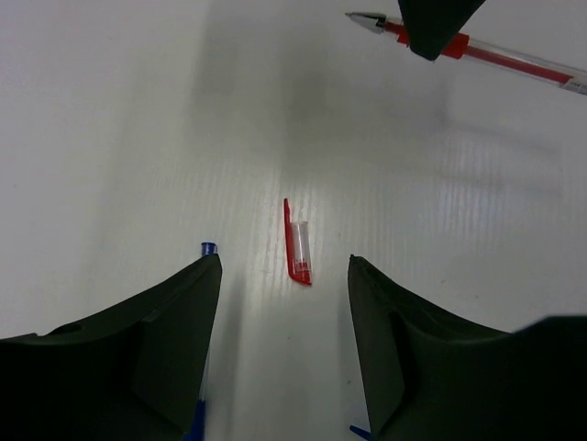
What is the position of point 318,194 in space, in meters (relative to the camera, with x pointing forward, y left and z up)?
(0.215, -0.013, 0.016)

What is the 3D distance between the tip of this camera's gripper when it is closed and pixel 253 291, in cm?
6.0

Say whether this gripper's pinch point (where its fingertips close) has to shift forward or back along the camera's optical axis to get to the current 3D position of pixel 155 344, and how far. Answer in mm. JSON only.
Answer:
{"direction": "back", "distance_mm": 63}

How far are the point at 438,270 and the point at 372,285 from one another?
113 mm

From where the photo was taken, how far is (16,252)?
0.685ft

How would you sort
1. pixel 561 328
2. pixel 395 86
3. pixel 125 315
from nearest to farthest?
pixel 561 328, pixel 125 315, pixel 395 86

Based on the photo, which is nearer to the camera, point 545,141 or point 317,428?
point 317,428

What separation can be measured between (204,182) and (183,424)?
0.459ft

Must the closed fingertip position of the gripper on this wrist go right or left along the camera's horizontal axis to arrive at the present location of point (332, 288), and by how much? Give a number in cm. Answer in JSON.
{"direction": "right", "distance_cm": 2.7}

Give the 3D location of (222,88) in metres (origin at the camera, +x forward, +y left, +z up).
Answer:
(0.231, 0.048, 0.085)

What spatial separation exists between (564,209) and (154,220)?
0.243 m

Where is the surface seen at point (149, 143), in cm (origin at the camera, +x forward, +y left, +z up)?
(22.3, 9.2, 4.8)

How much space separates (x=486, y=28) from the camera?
239 mm

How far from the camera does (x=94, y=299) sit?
202 mm

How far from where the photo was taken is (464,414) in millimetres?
55

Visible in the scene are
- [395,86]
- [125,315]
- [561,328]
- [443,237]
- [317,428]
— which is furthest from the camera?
[395,86]

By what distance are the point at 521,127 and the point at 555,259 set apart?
0.083 metres

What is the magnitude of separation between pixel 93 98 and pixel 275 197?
0.448ft

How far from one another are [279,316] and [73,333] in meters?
0.137

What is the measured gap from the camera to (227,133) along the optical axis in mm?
224

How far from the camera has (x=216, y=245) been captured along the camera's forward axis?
208mm

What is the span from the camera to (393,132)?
0.223m

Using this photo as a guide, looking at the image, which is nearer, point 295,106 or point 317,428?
point 317,428

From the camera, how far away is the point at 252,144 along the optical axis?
0.222 m

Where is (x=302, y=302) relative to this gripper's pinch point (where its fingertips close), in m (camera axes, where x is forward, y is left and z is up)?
(0.052, -0.010, -0.027)

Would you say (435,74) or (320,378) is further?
(435,74)

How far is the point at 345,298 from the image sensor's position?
20.1 centimetres
